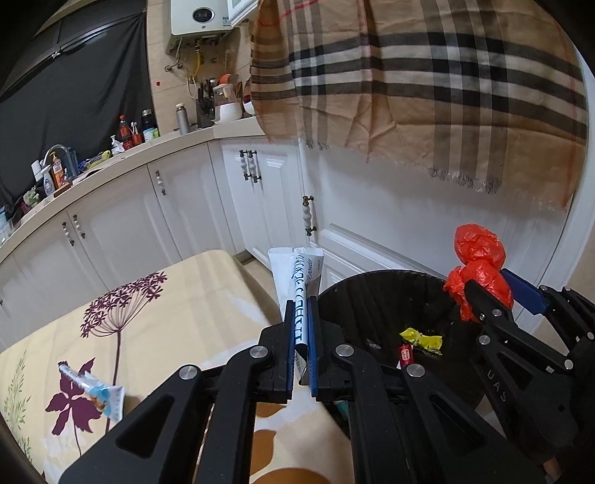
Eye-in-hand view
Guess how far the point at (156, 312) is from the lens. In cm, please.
22.6cm
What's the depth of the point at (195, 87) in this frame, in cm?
109.9cm
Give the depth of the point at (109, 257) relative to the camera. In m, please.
0.774m
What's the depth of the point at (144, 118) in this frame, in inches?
41.0in
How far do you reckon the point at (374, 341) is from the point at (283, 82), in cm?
54.4cm
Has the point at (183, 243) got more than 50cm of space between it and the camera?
yep
